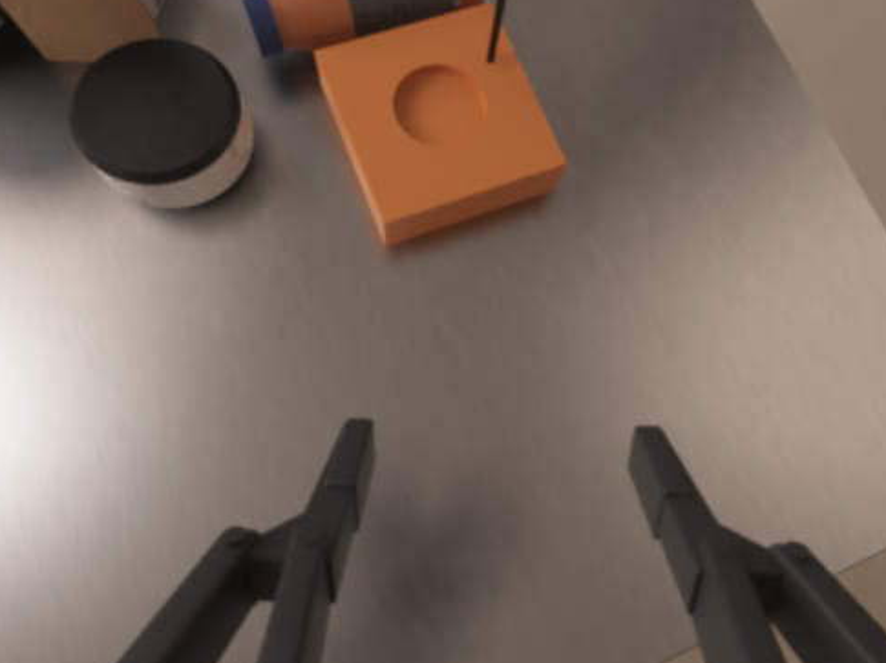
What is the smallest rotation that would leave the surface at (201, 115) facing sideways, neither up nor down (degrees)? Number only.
90
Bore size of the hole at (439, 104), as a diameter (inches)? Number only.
2
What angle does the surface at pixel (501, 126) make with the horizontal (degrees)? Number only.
0
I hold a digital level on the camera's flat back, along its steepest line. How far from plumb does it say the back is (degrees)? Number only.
75
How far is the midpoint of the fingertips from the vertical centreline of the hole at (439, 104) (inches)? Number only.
8
